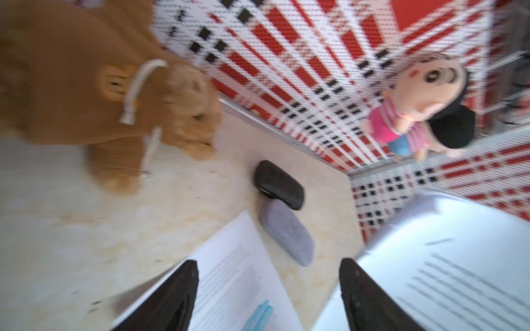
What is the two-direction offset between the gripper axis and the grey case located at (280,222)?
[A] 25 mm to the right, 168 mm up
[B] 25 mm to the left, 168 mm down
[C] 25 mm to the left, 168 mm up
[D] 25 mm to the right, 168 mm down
D

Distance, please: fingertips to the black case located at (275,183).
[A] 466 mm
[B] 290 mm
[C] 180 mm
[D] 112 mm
B

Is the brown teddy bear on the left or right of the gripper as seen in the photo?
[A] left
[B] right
A

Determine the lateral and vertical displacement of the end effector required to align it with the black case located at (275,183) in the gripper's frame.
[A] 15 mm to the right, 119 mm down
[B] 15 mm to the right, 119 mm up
A

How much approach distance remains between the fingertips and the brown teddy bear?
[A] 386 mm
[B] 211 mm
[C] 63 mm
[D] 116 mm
D

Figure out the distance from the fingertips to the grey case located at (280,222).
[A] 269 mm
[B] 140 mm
A

